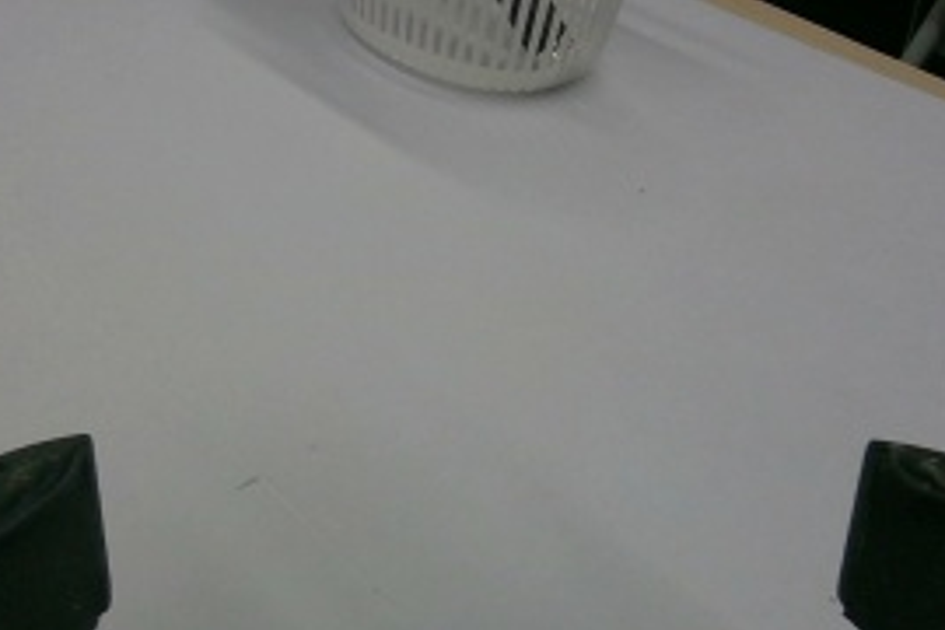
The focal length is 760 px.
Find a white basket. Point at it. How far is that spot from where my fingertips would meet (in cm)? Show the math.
Where the fingertips would meet: at (468, 460), depth ≈ 11.2 cm
White basket: at (484, 36), depth ≈ 29.6 cm
Ahead = object depth - fingertip depth = 29.6 - 11.2 = 18.4 cm
Right of the fingertips ≈ 2.1 cm
Down from the fingertips ≈ -15.4 cm
Straight-line distance = √(ahead² + right² + down²) = √(18.4² + 2.1² + (-15.4)²) = 24.1 cm
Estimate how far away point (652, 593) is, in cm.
18.0
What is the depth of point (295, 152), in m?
0.278
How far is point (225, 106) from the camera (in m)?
0.293
